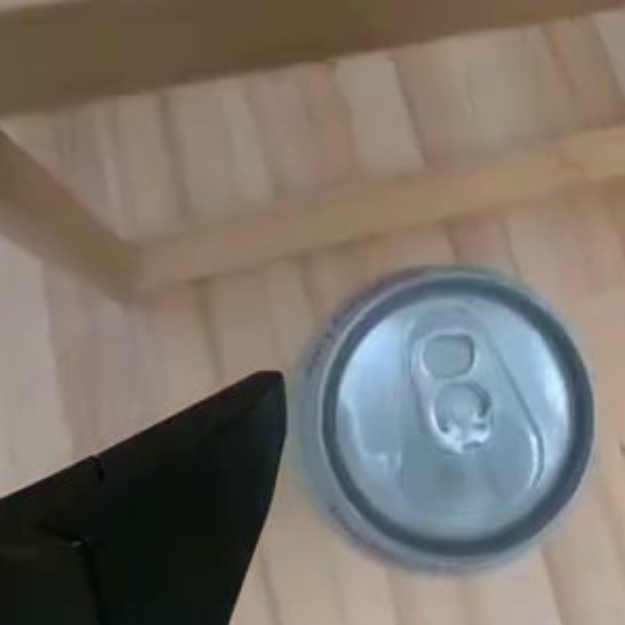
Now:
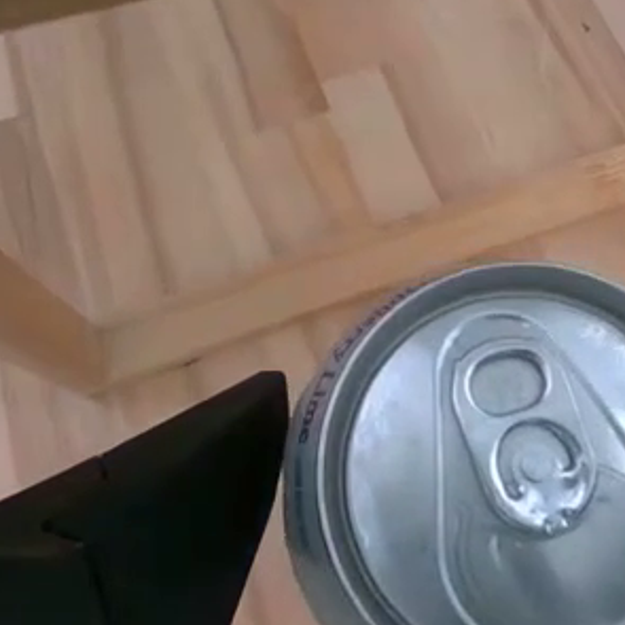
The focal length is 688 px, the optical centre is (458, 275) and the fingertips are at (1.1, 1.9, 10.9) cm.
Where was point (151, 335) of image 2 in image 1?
[171, 258]
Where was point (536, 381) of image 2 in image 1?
[469, 356]
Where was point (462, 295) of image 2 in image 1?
[428, 296]
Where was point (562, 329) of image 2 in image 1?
[492, 321]
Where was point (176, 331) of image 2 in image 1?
[193, 257]
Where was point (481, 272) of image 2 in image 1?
[439, 279]
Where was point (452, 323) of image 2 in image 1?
[419, 315]
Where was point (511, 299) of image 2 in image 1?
[460, 295]
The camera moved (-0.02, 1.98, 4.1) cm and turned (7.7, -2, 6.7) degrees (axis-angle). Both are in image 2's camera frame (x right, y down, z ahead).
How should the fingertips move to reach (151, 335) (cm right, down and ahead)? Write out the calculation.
Match in image 1: (171, 258)
Lens distortion: small
Without the rotation = (171, 258) rotated by (-7.7, 2, -6.7) degrees = (202, 382)
Shift in x = 202 - 151 = 51 px
Pixels from centre = 202 - 458 = -256 px
Depth = (focal length * move right - pixels from centre * move ahead) / shift = (688 * (-0.02) - (-256) * 4.1) / 51 = (-13.76 - (-1049.6)) / 51 = 1035.84 / 51 = 20.3 cm
Right of the camera = (x - centre x) * depth / focal length = (151 - 458) * 20.3 / 688 = -9.1 cm
Down from the camera = (y - centre y) * depth / focal length = (335 - 275) * 20.3 / 688 = 1.8 cm
From the fingertips = (right, down, depth) - fingertips = (-9.1, 1.8, 20.3) - (1.1, 1.9, 10.9) = (-10.2, -0.1, 9.4) cm
Would the fingertips close on that exact spot? no
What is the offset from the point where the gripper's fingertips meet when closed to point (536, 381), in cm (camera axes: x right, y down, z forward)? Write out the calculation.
Match in image 1: (469, 356)
Lens distortion: small
Without the rotation = (469, 356) rotated by (-7.7, 2, -6.7) degrees = (509, 448)
Shift in y = 448 - 381 = 67 px
Pixels from centre = 448 - 275 = 173 px
Depth = (focal length * move down - pixels from centre * move ahead) / shift = (688 * 1.98 - 173 * 4.1) / 67 = (1362.24 - 709.3) / 67 = 652.94 / 67 = 9.7 cm
Right of the camera = (x - centre x) * depth / focal length = (536 - 458) * 9.7 / 688 = 1.1 cm
Down from the camera = (y - centre y) * depth / focal length = (381 - 275) * 9.7 / 688 = 1.5 cm
From the fingertips = (right, down, depth) - fingertips = (1.1, 1.5, 9.7) - (1.1, 1.9, 10.9) = (0.0, -0.4, -1.2) cm
Would the fingertips close on that exact spot? yes
